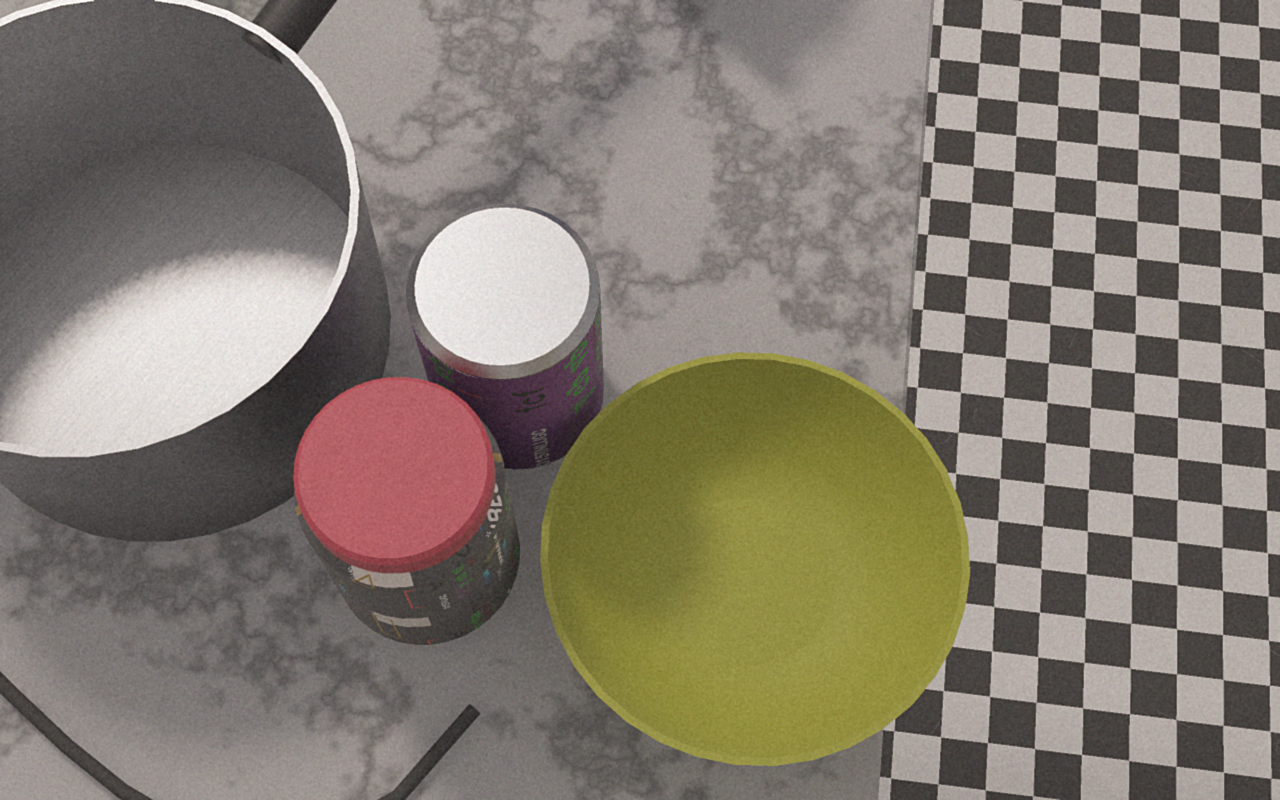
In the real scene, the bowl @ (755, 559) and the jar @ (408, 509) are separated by 17.3 cm, point to point.
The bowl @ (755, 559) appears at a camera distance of 69.9 cm.
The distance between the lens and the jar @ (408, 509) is 59.0 cm.
